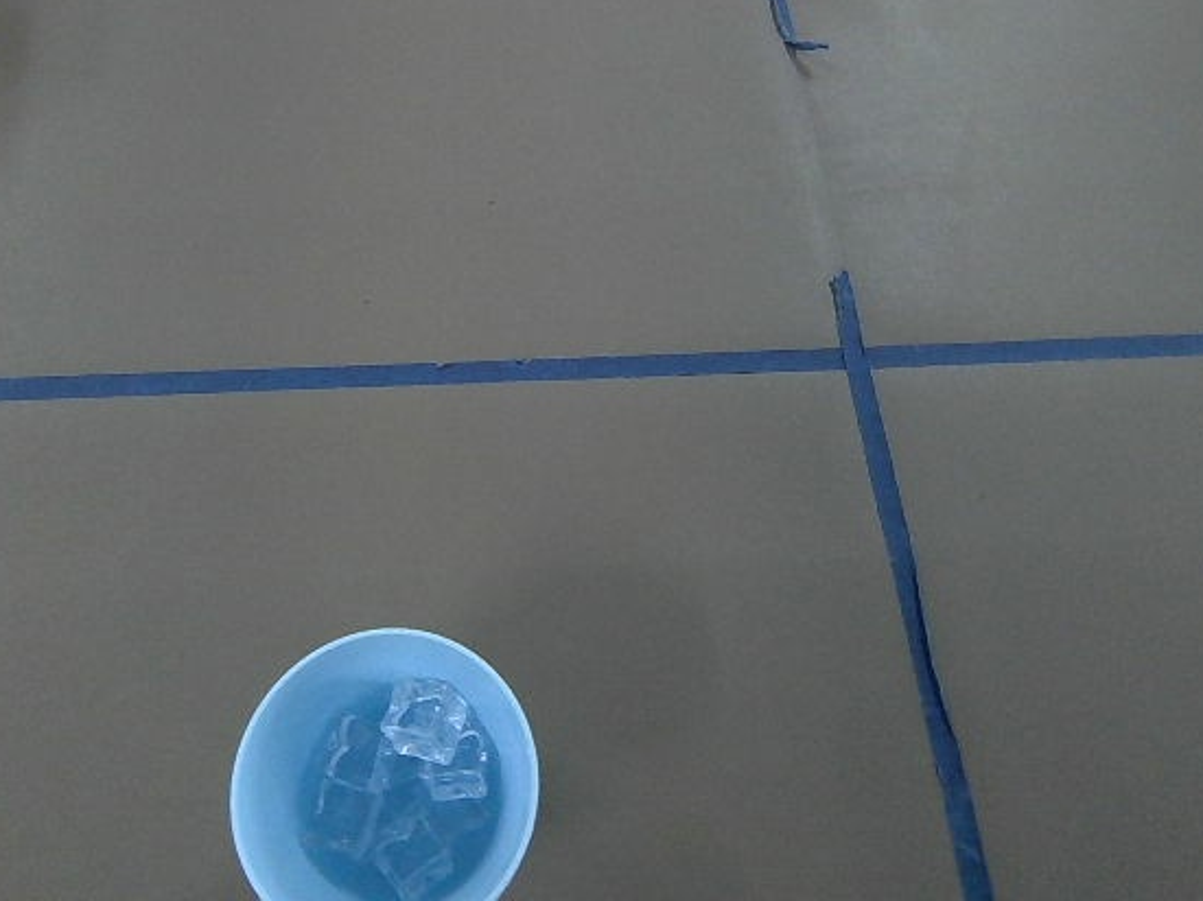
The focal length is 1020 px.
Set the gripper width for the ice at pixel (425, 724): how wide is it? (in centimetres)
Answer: Around 2.3 cm.
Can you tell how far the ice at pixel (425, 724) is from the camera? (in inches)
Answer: Around 12.0 in.
